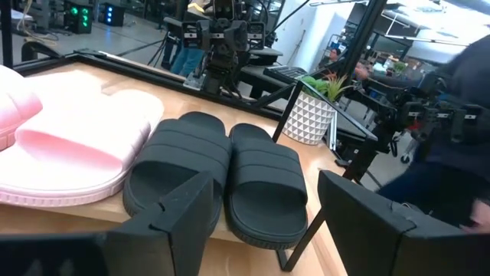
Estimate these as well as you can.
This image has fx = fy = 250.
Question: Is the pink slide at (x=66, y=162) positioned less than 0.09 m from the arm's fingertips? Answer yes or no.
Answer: no

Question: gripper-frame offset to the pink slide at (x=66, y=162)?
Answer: left by 0.182 m, down by 0.044 m, forward by 0.115 m

